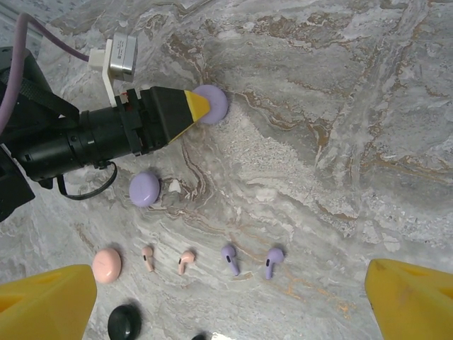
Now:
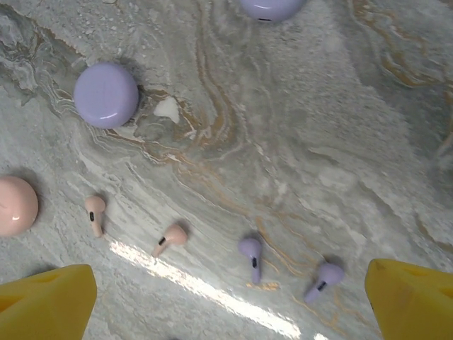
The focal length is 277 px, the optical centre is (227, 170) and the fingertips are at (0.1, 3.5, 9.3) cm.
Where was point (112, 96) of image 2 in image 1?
[145, 188]
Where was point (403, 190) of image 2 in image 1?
[304, 188]
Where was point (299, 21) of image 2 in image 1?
[226, 118]
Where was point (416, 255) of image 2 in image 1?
[325, 227]
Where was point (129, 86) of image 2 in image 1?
[152, 180]
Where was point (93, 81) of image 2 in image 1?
[136, 183]
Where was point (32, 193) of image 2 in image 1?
[117, 255]
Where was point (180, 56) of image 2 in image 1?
[175, 157]
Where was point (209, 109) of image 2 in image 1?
[193, 179]
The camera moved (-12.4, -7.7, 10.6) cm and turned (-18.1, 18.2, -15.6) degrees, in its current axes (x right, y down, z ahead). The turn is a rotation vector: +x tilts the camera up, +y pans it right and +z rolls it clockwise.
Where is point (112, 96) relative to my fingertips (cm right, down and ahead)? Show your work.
In image 1: (145, 188)
Lens distortion: small
Without the rotation = (145, 188) rotated by (18.1, -18.2, 15.6) degrees = (40, 52)
Parallax in x = 40 − 112 = -72 px
Pixels from centre = 40 − 227 = -187 px
Depth = (focal length × move right − pixels from centre × move ahead) / parallax = (277 × (-12.4) − (-187) × 10.6) / (-72) = (-3434.8 − (-1982.2)) / (-72) = -1452.6 / (-72) = 20.2 cm
Right of the camera = (x − centre x) × depth / focal length = (112 − 227) × 20.2 / 277 = -8.4 cm
Down from the camera = (y − centre y) × depth / focal length = (96 − 170) × 20.2 / 277 = -5.4 cm
Offset = (right, down, depth) − fingertips = (-8.4, -5.4, 20.2) − (0.1, 3.5, 9.3) = (-8.5, -8.9, 10.9) cm
Between the fingers? no
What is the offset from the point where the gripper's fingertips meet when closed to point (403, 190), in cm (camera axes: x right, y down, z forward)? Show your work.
In image 1: (304, 188)
Lens distortion: small
Without the rotation = (304, 188) rotated by (18.1, -18.2, 15.6) degrees = (220, 108)
Parallax in x = 220 − 403 = -183 px
Pixels from centre = 220 − 227 = -7 px
Depth = (focal length × move right − pixels from centre × move ahead) / parallax = (277 × (-12.4) − (-7) × 10.6) / (-183) = (-3434.8 − (-74.2)) / (-183) = -3360.6 / (-183) = 18.4 cm
Right of the camera = (x − centre x) × depth / focal length = (403 − 227) × 18.4 / 277 = 11.7 cm
Down from the camera = (y − centre y) × depth / focal length = (190 − 170) × 18.4 / 277 = 1.3 cm
Offset = (right, down, depth) − fingertips = (11.7, 1.3, 18.4) − (0.1, 3.5, 9.3) = (11.6, -2.2, 9.1) cm
Between the fingers? no
